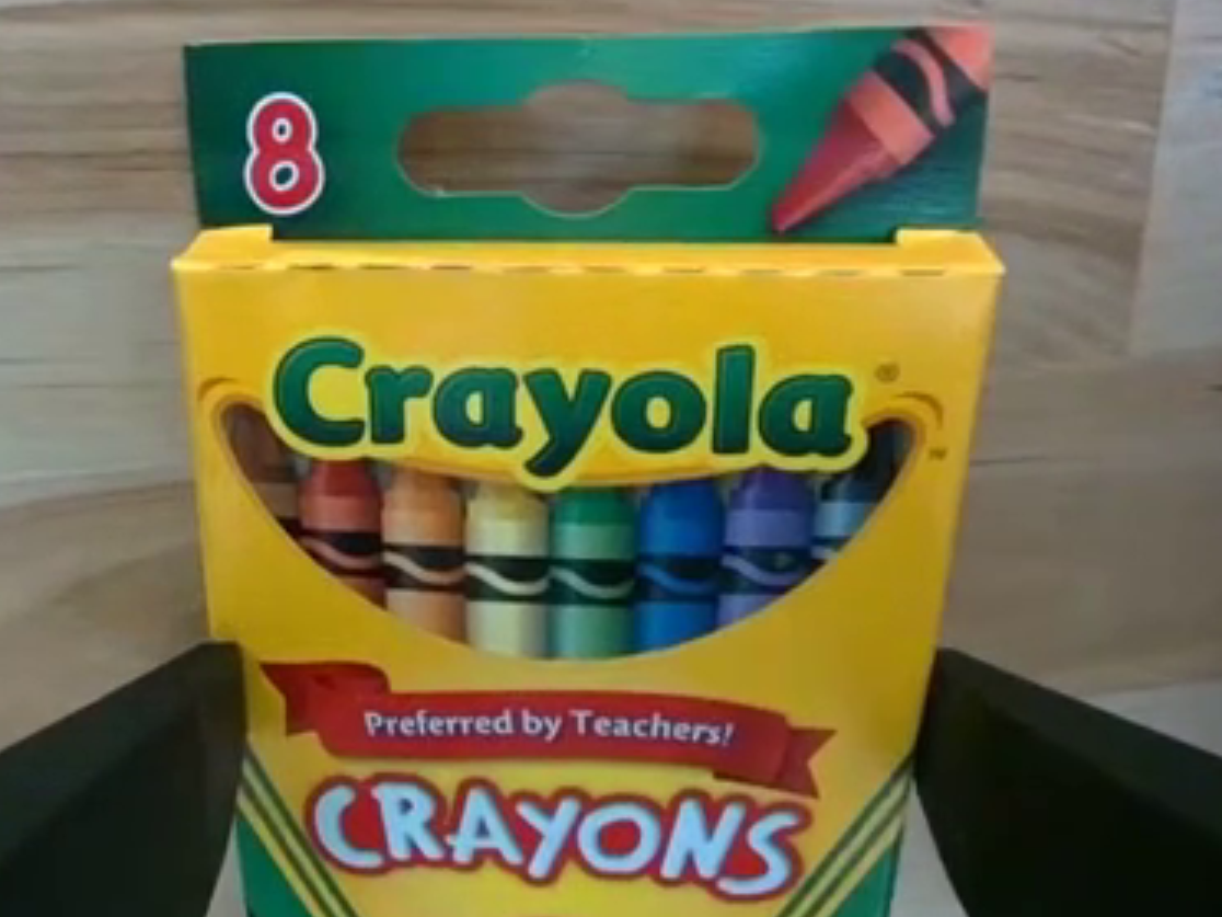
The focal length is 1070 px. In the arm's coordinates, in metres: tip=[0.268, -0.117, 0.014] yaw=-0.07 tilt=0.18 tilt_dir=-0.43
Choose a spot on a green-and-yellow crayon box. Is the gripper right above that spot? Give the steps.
Green-and-yellow crayon box: at (569, 626)
Spot straight below the gripper: (576, 687)
Offset right in the image ≈ -0.003 m
Offset up in the image ≈ 0.012 m
Image right, in the arm's axes = (cos(yaw), sin(yaw)) = (cos(-0.07), sin(-0.07)) = (0.998, -0.070)
Image up, in the arm's axes = (-sin(yaw), cos(yaw)) = (0.070, 0.998)
Move = offset right · image right + offset up · image up = -0.003 · (0.998, -0.070) + 0.012 · (0.070, 0.998) = (-0.002, 0.012) m
New position = tip + move = (0.268, -0.117) + (-0.002, 0.012) = (0.266, -0.105) m
Length of the move = √((-0.002)² + 0.012²) = 0.012 m
Lined up (within 0.02 m)? 0.012 < 0.02, so yes
